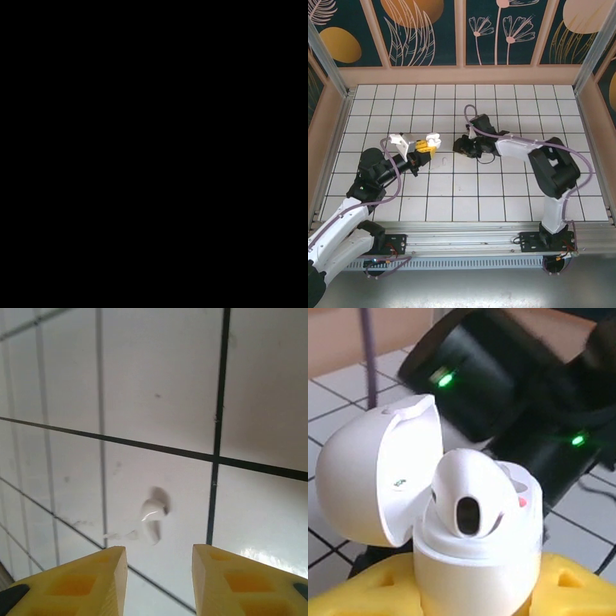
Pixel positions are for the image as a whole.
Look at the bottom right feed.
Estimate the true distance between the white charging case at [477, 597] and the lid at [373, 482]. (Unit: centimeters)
Approx. 2.3 centimeters

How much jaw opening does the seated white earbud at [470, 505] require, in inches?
Approx. 0.5 inches

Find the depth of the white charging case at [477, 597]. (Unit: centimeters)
Approx. 7.2 centimeters

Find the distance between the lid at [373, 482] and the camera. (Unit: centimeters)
Approx. 7.1 centimeters

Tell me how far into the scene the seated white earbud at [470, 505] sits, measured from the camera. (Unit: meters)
Approx. 0.072 meters

